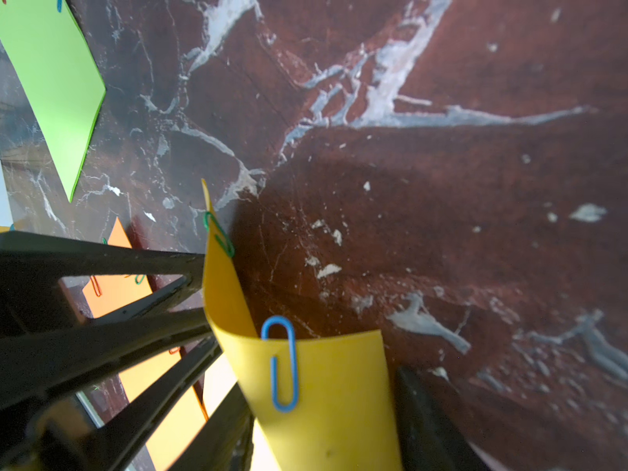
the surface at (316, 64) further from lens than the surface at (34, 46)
No.

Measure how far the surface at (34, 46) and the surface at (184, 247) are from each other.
25.8 cm.

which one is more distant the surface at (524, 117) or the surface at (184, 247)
The surface at (184, 247).

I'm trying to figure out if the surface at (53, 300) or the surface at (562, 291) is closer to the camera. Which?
The surface at (562, 291).

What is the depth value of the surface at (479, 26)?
6.5 cm.

